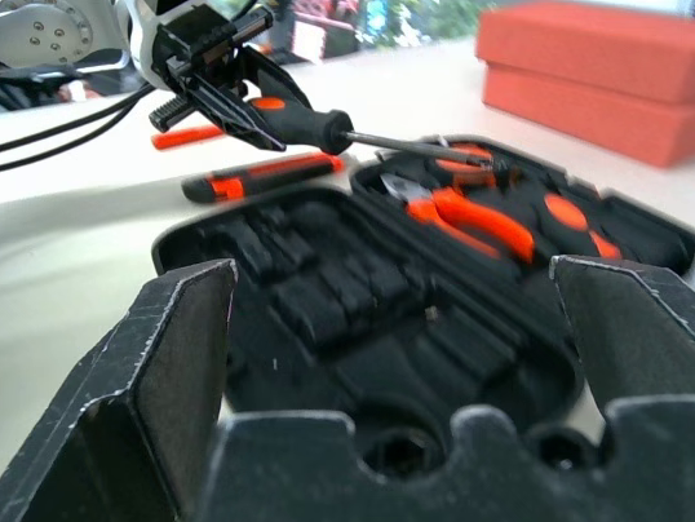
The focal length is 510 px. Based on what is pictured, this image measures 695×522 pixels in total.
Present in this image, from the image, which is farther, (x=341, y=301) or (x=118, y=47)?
(x=118, y=47)

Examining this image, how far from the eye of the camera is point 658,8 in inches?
27.06

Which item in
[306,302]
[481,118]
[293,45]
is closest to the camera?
[306,302]

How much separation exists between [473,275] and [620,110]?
0.906ft

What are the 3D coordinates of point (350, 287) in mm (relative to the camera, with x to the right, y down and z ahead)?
(2, 15, 289)

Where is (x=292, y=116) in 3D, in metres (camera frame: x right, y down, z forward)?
(-0.034, -0.091, 0.322)

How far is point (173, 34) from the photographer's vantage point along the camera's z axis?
1.041ft

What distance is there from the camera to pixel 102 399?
5.7cm

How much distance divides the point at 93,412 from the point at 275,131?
28.6 centimetres

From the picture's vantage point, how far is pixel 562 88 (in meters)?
0.481

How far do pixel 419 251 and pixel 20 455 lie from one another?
26.7cm

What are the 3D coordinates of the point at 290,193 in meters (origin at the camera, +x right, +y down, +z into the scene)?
(-0.041, -0.049, 0.368)

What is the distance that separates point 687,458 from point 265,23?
357 millimetres

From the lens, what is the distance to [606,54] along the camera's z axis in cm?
43.3

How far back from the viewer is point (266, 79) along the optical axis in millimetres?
350

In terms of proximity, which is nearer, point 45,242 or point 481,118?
point 45,242

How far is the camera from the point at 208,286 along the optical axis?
0.087 m

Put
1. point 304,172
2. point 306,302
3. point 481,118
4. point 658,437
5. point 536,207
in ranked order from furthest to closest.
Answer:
point 481,118 > point 304,172 > point 536,207 > point 306,302 > point 658,437

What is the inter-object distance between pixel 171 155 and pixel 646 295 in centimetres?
48.7

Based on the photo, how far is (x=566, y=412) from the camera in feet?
0.694

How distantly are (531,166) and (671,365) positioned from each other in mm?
356

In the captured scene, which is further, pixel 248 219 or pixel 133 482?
pixel 248 219

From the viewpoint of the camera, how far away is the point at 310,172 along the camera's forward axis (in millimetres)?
444
